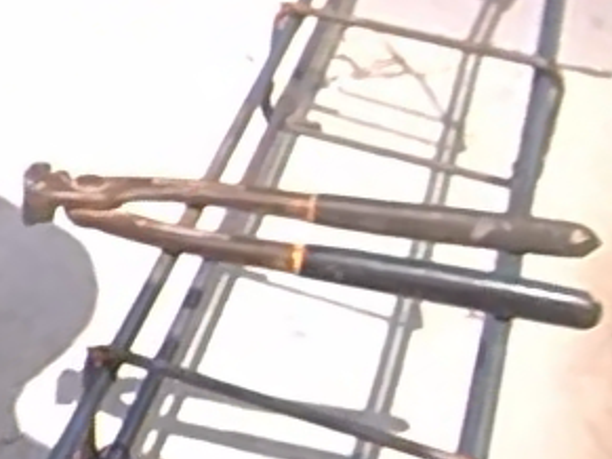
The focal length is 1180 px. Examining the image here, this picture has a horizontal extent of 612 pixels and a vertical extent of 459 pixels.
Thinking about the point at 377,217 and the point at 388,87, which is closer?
the point at 377,217

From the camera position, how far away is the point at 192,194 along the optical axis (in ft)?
1.53

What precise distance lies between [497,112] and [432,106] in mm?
55

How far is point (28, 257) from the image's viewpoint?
0.80 metres

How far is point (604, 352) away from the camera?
0.80m

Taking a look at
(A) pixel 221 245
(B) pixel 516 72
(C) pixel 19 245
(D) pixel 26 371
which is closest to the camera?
(A) pixel 221 245

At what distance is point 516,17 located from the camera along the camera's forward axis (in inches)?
38.07

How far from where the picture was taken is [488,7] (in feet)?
3.22

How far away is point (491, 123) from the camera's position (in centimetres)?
97.3

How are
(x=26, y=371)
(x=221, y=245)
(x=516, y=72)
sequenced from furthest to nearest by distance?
(x=516, y=72) > (x=26, y=371) > (x=221, y=245)

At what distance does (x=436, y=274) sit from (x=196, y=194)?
0.329 feet

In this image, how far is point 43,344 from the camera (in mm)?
746

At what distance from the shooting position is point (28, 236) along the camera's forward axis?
32.15 inches

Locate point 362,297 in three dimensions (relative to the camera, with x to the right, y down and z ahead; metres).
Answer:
(0.038, 0.046, 0.808)

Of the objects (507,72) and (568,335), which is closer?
(568,335)

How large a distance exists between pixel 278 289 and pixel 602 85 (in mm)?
367

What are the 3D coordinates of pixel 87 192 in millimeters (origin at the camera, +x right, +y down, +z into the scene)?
(-85, -14, 455)

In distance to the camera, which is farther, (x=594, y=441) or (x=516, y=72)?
(x=516, y=72)

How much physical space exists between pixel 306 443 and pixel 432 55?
39.2 centimetres

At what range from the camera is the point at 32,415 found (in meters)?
0.71

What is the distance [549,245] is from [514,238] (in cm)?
1.3

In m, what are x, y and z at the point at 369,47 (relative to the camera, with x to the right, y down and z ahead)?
(0.054, -0.157, 1.019)

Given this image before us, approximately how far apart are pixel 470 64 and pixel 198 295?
1.685 ft
